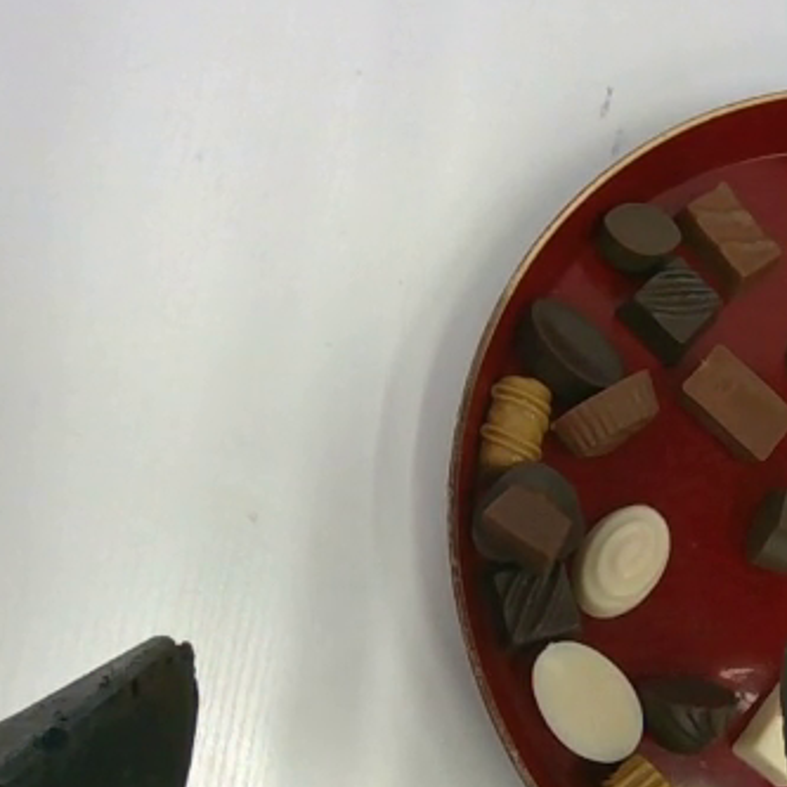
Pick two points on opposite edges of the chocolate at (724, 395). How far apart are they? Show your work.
Actual span ≈ 3.5 cm
Opposite edges: (696, 369), (776, 442)
Span in the image = √((776 − 696)² + (442 − 369)²) = 108 px
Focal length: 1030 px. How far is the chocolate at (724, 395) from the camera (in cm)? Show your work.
Distance from the camera = focal length × actual span / span in the image = 1030 × 3.5 / 108 = 33.4 cm
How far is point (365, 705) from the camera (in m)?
0.317
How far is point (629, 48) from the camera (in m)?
0.366
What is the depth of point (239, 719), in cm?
31.1
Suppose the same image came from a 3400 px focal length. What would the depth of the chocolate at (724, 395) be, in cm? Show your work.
Distance from the camera = focal length × actual span / span in the image = 3400 × 3.5 / 108 = 110.2 cm
